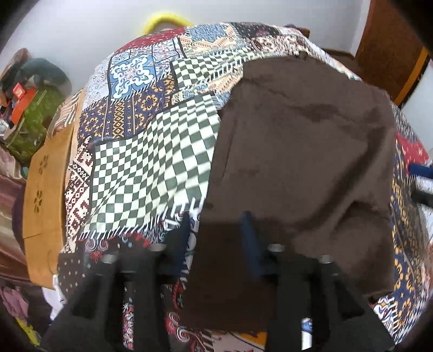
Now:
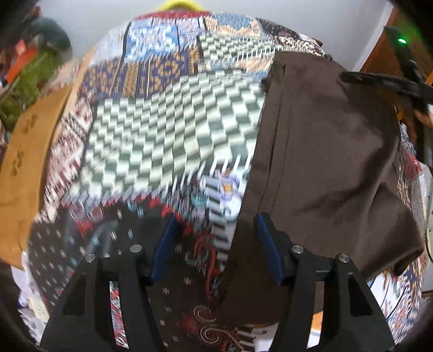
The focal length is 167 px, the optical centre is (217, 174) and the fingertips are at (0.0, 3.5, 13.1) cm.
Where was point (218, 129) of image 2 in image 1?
[181, 172]
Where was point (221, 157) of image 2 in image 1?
[179, 201]
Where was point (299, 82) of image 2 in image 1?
[259, 98]
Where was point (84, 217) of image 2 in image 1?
[95, 248]
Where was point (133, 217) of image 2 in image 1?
[126, 248]
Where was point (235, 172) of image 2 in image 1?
[191, 214]
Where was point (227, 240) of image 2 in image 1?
[187, 268]
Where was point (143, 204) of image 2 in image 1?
[131, 238]
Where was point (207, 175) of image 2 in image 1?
[168, 218]
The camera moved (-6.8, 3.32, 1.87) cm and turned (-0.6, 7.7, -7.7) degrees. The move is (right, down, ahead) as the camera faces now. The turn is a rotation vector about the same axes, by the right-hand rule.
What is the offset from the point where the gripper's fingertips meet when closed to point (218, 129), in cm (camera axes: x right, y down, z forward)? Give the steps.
Same point in image 1: (181, 172)
Lens distortion: small
Without the rotation = (181, 172) rotated by (0.6, -7.7, 7.7) degrees = (157, 164)
Disparity in x = 157 − 218 = -61 px
Pixels from centre = 157 − 217 = -60 px
Depth = (focal length × move right − pixels from centre × move ahead) ÷ disparity = (167 × (-6.8) − (-60) × 1.87) ÷ (-61) = (-1135.6 − (-112.2)) ÷ (-61) = -1023.4 ÷ (-61) = 16.8 cm
Right of the camera = (x − centre x) × depth ÷ focal length = (218 − 217) × 16.8 ÷ 167 = 0.1 cm
Down from the camera = (y − centre y) × depth ÷ focal length = (129 − 174) × 16.8 ÷ 167 = -4.5 cm
From the fingertips = (right, down, depth) − fingertips = (0.1, -4.5, 16.8) − (0.0, 3.5, 13.1) = (0.1, -8.0, 3.7) cm
Between the fingers? no
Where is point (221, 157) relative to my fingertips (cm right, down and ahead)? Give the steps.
Same point in image 1: (179, 201)
Lens distortion: small
Without the rotation = (179, 201) rotated by (0.6, -7.7, 7.7) degrees = (151, 193)
Disparity in x = 151 − 221 = -70 px
Pixels from centre = 151 − 217 = -66 px
Depth = (focal length × move right − pixels from centre × move ahead) ÷ disparity = (167 × (-6.8) − (-66) × 1.87) ÷ (-70) = (-1135.6 − (-123.42)) ÷ (-70) = -1012.18 ÷ (-70) = 14.5 cm
Right of the camera = (x − centre x) × depth ÷ focal length = (221 − 217) × 14.5 ÷ 167 = 0.3 cm
Down from the camera = (y − centre y) × depth ÷ focal length = (157 − 174) × 14.5 ÷ 167 = -1.5 cm
From the fingertips = (right, down, depth) − fingertips = (0.3, -1.5, 14.5) − (0.0, 3.5, 13.1) = (0.3, -5.0, 1.4) cm
Between the fingers? no
